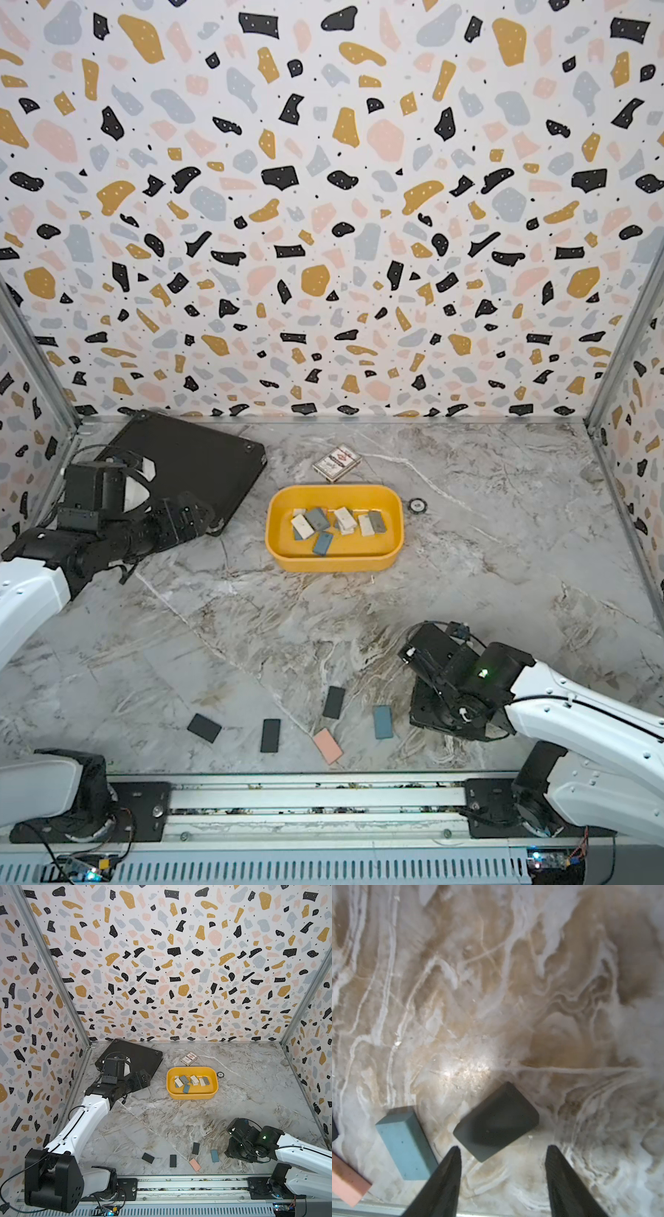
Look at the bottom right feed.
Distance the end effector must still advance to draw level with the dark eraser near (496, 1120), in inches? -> approximately 0.4 inches
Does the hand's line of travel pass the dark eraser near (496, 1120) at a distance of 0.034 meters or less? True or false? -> true
